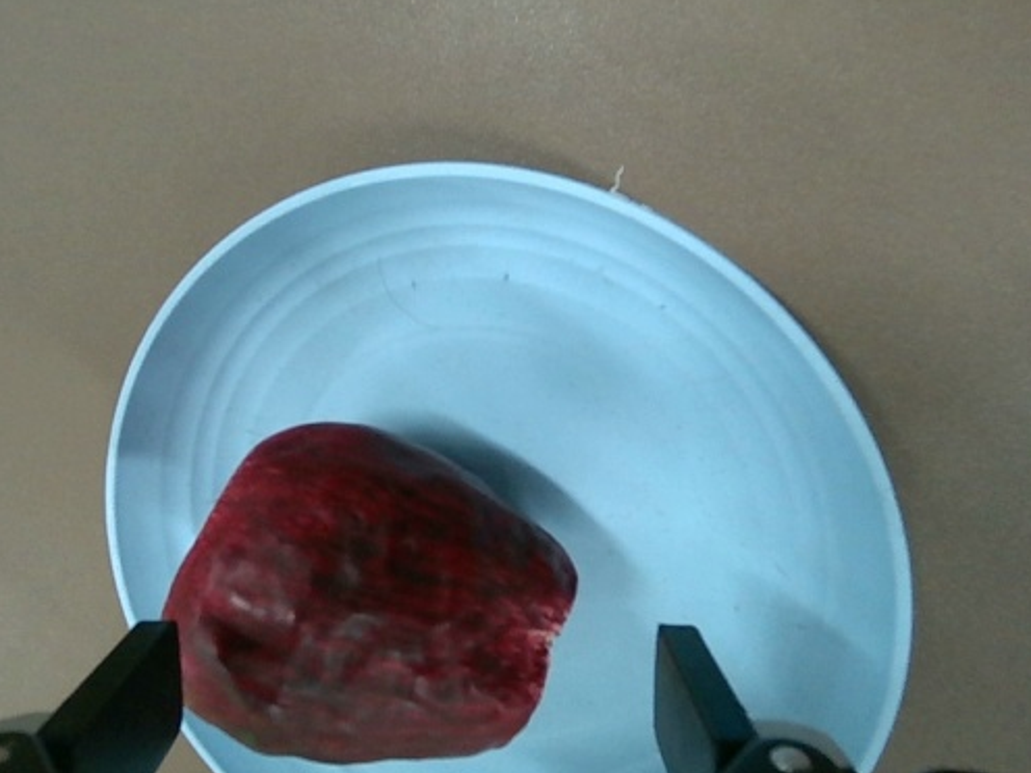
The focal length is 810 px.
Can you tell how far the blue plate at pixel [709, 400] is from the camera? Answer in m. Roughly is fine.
I'd say 0.18m.
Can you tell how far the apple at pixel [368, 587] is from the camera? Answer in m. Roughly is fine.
I'd say 0.15m.
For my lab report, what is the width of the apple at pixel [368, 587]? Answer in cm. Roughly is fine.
Approximately 7cm.
